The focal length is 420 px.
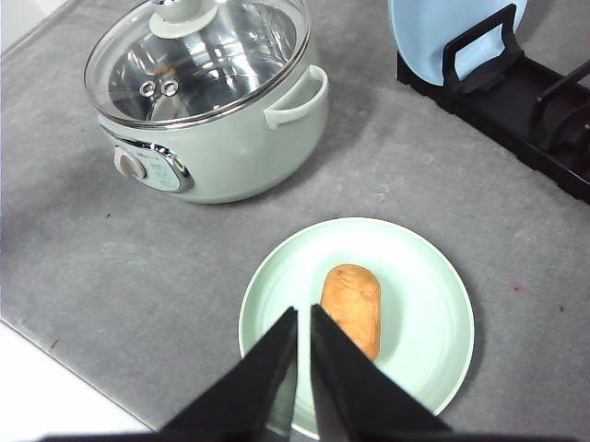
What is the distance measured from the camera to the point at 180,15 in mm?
392

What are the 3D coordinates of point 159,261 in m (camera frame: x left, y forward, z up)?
(0.156, 0.456, -0.045)

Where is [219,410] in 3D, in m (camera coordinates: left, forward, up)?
(0.012, 0.063, -0.028)

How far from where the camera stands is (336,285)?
34.4cm

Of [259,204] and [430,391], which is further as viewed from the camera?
[259,204]

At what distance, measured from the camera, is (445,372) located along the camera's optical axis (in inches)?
13.15

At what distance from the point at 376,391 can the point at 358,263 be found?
33.9cm

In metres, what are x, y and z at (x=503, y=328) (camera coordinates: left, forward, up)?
(-0.171, 0.357, -0.092)

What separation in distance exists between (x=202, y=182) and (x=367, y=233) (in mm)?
173

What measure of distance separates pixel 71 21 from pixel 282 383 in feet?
3.045

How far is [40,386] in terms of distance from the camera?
40.1 centimetres

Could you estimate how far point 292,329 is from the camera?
9.3cm

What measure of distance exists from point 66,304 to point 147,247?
99mm

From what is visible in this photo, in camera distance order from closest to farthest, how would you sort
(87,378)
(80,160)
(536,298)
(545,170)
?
1. (536,298)
2. (87,378)
3. (545,170)
4. (80,160)

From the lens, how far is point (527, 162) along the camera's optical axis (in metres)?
0.438

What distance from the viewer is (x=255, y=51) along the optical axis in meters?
0.517

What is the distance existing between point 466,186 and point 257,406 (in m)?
0.422

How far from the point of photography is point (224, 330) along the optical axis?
400 millimetres

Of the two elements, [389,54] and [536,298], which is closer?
[536,298]

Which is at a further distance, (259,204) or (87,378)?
(259,204)

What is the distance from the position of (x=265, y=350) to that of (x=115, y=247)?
1.464 feet

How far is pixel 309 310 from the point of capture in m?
0.388

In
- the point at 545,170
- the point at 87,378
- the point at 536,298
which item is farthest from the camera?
the point at 545,170
